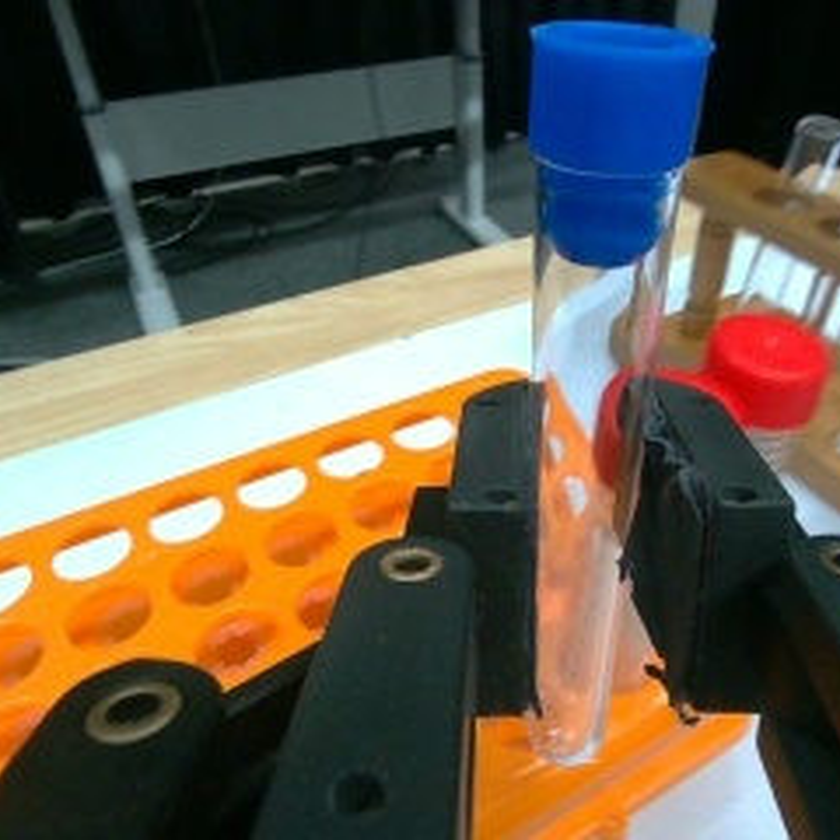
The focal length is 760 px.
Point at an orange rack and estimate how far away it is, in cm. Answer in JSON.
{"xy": [187, 572], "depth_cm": 18.1}
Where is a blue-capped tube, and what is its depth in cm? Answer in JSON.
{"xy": [621, 71], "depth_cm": 5.3}
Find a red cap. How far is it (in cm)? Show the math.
Pixel: (764, 355)
Edges: (705, 361), (822, 380)
Span in pixels = √((822 - 705)² + (380 - 361)²) = 119 px
True span ≈ 1.9 cm
Depth = focal length · true span / span in pixels = 760 · 1.9 / 119 = 12.1 cm
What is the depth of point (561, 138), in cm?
5.7
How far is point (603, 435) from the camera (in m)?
0.07
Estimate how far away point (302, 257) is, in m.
1.75
